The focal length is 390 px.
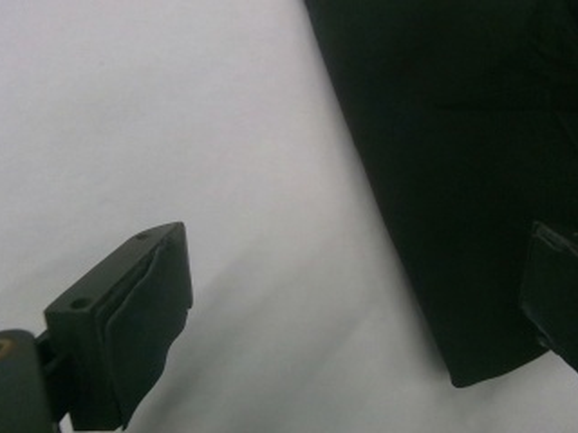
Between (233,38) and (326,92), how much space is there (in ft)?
0.157

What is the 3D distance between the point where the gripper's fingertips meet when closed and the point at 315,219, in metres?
0.033

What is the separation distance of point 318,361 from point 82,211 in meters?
0.090

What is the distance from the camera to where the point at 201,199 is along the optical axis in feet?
0.457

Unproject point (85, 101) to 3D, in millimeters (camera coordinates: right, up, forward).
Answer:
(-74, 42, 148)

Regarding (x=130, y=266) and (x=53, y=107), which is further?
(x=53, y=107)

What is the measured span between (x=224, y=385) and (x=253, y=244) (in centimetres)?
4.5

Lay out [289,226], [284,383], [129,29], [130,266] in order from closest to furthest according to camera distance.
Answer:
[130,266] < [284,383] < [289,226] < [129,29]

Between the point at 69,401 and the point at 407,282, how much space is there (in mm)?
105

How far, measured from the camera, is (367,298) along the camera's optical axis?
13.4 cm

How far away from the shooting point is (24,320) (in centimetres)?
11.4

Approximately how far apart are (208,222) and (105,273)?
0.065 meters

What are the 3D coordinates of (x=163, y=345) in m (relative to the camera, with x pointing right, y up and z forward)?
(-0.026, -0.027, 0.083)

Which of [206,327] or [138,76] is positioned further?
[138,76]

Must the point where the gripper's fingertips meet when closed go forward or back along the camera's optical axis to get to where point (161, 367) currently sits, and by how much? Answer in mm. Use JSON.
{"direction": "back", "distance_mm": 31}

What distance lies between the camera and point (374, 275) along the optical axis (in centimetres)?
13.8

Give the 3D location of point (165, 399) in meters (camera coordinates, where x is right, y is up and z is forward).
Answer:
(-0.034, -0.051, 0.111)

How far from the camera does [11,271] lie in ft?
0.391

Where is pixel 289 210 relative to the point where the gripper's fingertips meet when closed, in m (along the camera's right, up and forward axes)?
(-0.017, 0.010, 0.031)

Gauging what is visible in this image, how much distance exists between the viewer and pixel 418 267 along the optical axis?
0.445 feet

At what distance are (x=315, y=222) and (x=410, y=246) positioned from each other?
0.036 meters

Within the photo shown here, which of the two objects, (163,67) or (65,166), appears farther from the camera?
(163,67)

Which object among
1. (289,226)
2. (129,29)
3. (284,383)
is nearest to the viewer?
(284,383)

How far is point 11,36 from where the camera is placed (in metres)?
0.155

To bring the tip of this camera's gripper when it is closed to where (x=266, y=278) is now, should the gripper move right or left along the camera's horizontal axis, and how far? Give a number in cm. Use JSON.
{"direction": "left", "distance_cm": 2.4}

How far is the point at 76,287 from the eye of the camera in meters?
0.067

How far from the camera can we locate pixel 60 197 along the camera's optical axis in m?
0.131
